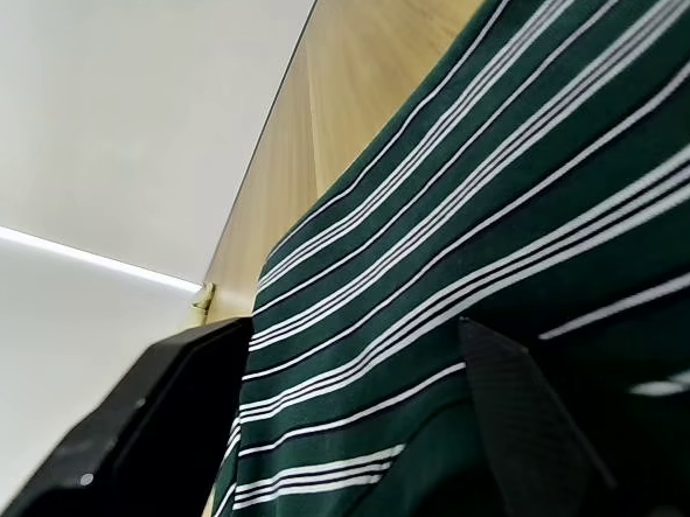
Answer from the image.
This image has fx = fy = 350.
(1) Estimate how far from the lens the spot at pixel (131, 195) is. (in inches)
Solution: 29.4
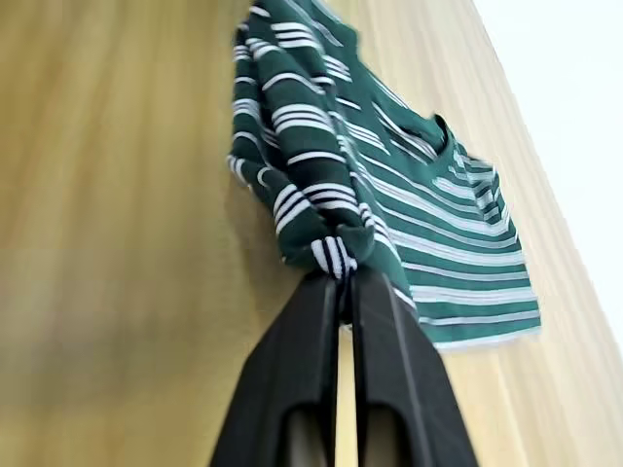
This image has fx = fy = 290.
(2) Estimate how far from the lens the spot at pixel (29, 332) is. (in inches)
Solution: 3.7
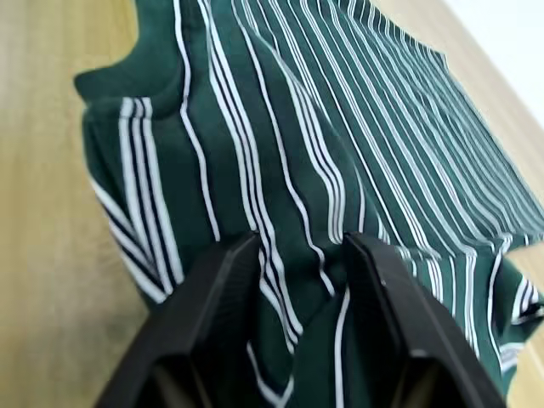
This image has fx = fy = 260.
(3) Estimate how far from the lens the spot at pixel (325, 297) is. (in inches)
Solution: 3.9
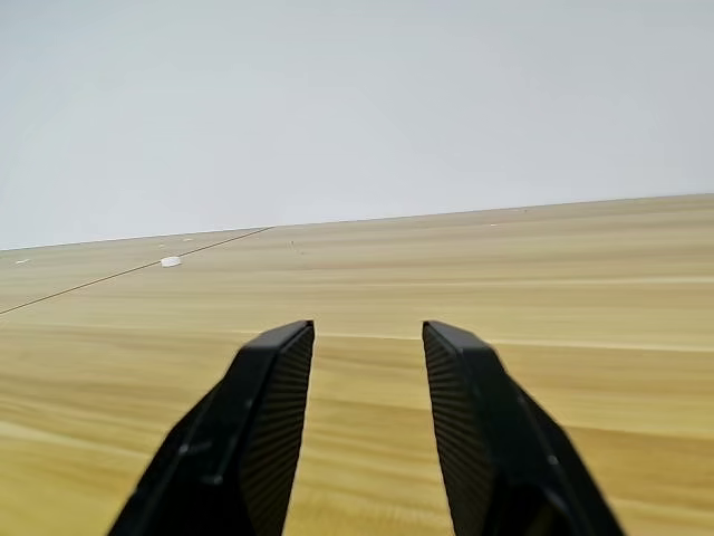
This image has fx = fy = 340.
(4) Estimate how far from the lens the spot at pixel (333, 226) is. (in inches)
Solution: 26.1
